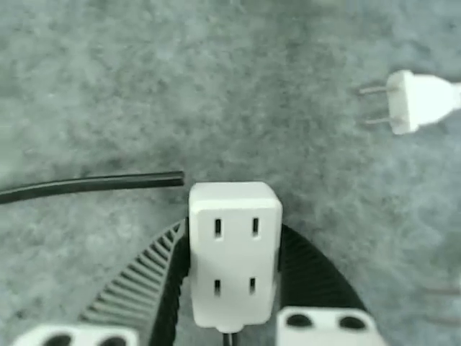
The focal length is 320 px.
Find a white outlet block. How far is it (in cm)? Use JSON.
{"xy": [234, 263], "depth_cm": 10.3}
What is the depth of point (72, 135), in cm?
11.9
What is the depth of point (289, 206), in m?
0.13
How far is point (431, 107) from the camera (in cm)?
12.5
